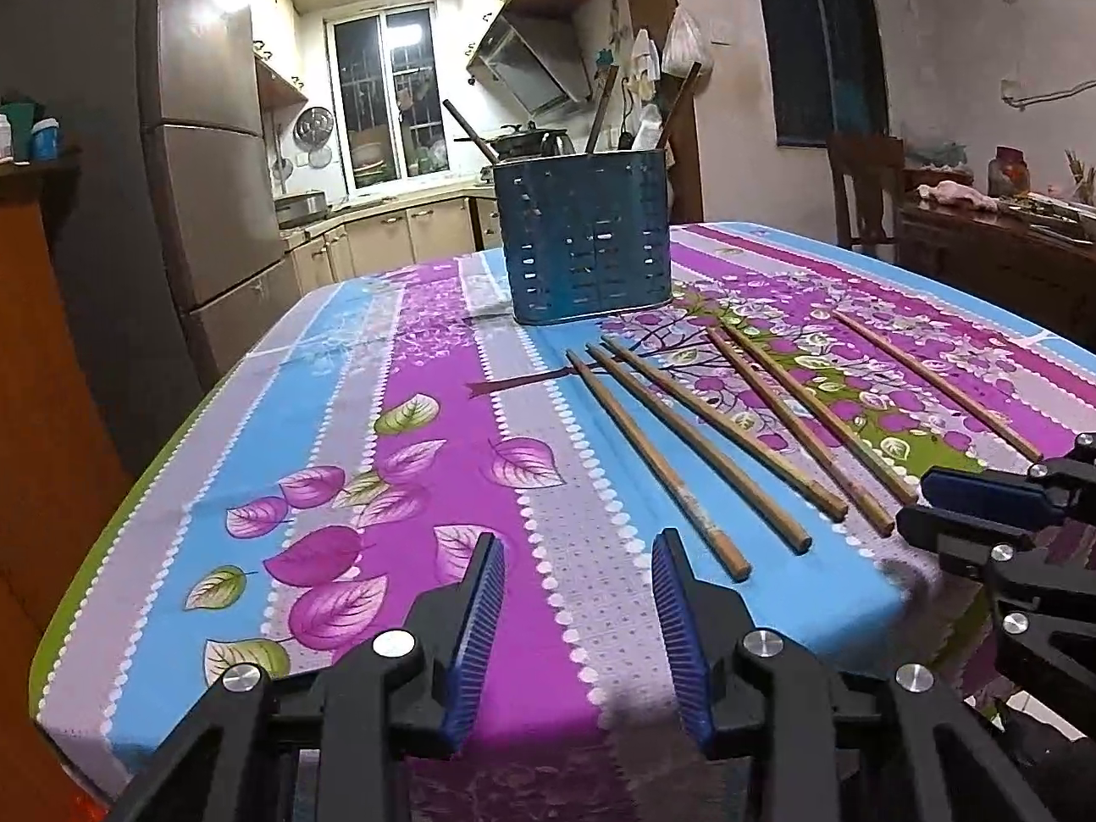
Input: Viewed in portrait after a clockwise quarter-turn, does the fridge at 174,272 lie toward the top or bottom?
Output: Top
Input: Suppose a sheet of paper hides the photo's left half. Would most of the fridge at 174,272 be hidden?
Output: Yes
